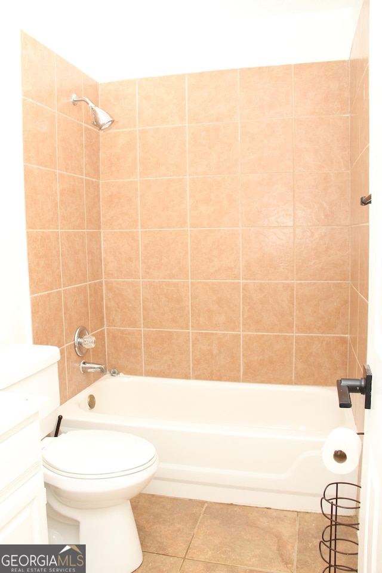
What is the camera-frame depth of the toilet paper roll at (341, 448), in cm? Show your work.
Edges: (341, 427), (341, 475)
Real span across the line of sight ~ 13.2 cm
Apparent span = 475 - 427 = 48 px
Focal length ~ 460 px
Depth = focal length * real span / apparent span = 460 * 13.2 / 48 = 126.5 cm
